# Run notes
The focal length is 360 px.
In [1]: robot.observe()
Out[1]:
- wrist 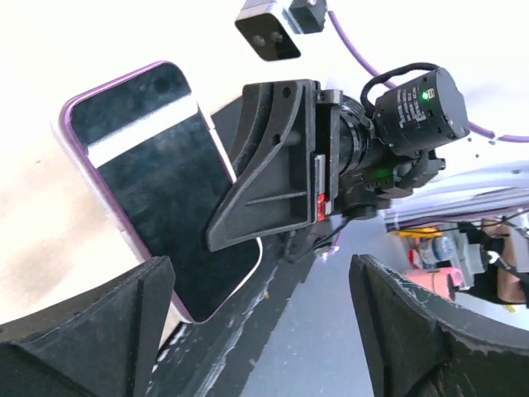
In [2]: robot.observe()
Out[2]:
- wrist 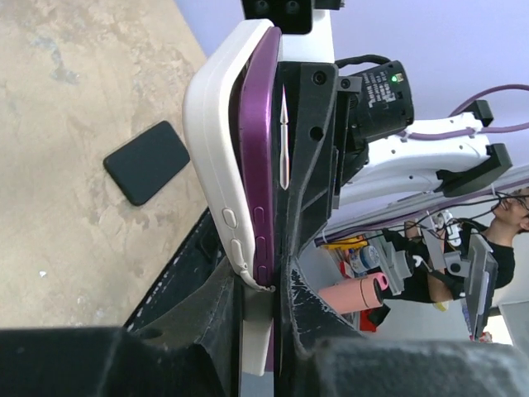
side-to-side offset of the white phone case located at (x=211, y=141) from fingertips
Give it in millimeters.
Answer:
left: 9 millimeters
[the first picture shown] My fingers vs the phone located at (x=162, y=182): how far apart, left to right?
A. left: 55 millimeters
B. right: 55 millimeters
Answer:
A
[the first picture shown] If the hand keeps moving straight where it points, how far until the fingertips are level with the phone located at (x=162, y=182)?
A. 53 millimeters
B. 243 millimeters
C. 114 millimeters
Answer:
A
